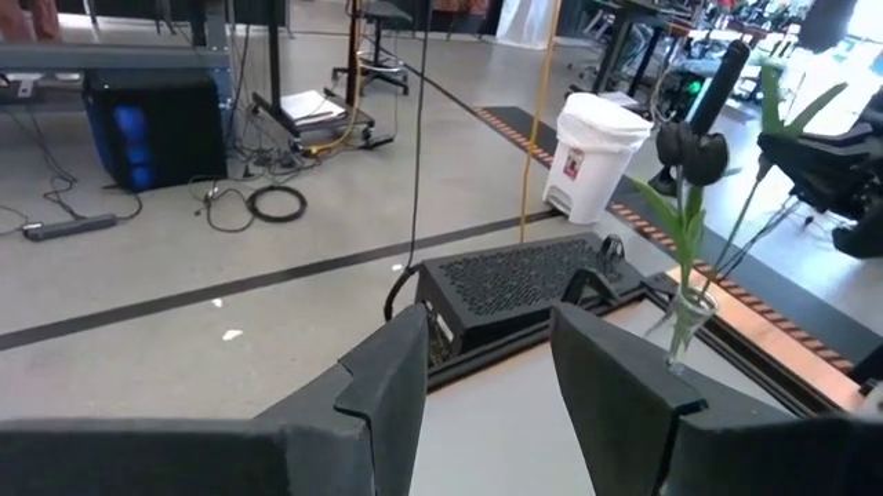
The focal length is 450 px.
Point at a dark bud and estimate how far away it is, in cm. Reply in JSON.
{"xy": [707, 159], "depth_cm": 38.5}
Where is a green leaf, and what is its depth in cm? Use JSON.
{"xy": [802, 121], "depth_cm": 38.4}
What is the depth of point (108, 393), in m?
1.280
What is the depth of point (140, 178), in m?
1.997
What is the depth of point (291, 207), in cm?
215.9
